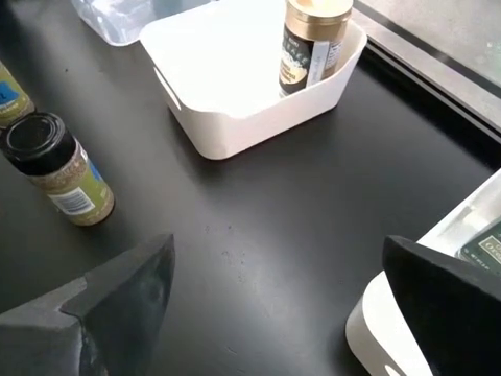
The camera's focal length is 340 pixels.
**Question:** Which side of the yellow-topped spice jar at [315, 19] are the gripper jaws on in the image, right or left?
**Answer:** Left.

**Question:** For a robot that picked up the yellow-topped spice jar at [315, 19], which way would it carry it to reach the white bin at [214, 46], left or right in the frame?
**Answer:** Left.

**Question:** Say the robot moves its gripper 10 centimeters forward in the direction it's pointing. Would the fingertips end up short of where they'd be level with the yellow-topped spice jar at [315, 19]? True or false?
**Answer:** True.

